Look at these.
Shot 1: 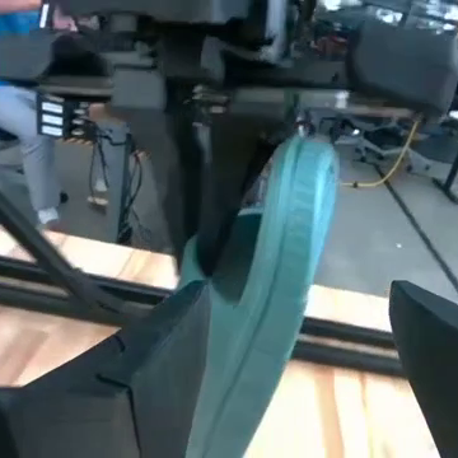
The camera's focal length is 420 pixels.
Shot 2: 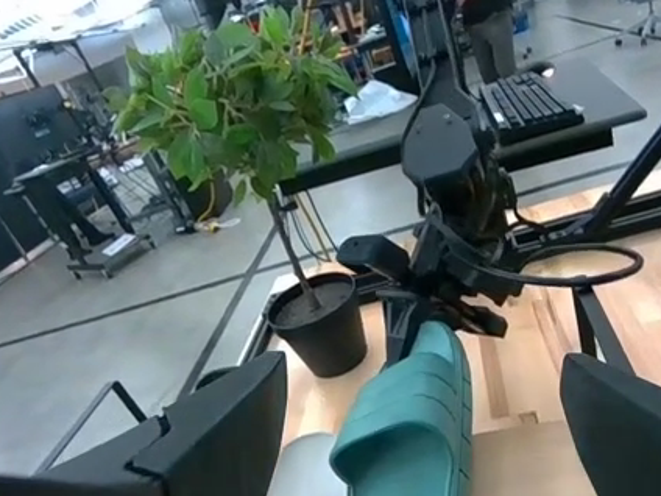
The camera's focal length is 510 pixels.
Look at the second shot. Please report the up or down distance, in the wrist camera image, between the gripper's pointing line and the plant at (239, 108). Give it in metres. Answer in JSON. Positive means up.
{"up_m": 0.05}
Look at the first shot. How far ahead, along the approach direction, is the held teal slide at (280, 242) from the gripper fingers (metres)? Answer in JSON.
{"result_m": 0.03}
